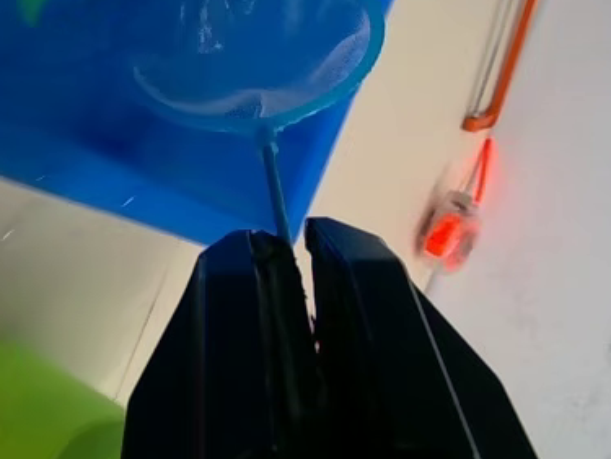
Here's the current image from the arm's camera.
The z-distance from the camera to the surface at <409, 288> is 74 millimeters.
Of the surface at <382, 331> and the surface at <460, 186>, nearest the camera position is the surface at <382, 331>.
The distance between the lens and the surface at <365, 54> is 179 millimeters.
The camera's distance to the surface at <362, 56> is greater than its distance to the surface at <375, 321> by 110 millimeters.
The surface at <365, 54> and the surface at <375, 321> sit about 125 millimeters from each other.
In camera coordinates, the surface at <240, 355> has a depth of 65 millimeters.
